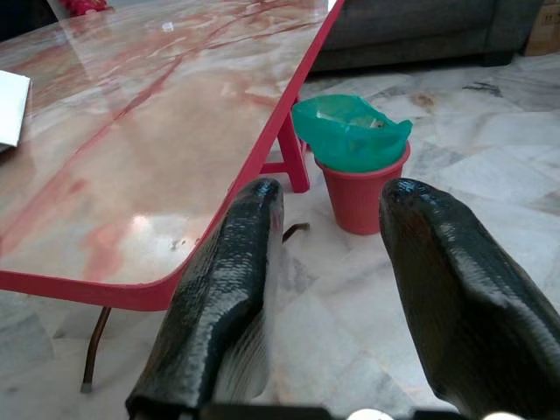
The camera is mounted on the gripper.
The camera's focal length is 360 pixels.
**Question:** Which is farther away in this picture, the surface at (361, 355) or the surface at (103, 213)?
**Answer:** surface at (361, 355)

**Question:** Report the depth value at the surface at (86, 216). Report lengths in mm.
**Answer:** 199

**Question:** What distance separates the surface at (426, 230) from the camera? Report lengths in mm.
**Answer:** 69

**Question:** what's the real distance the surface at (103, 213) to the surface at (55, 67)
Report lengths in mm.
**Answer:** 440

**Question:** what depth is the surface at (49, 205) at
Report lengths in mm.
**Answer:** 216

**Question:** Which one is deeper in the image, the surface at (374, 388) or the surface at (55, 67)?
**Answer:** surface at (374, 388)

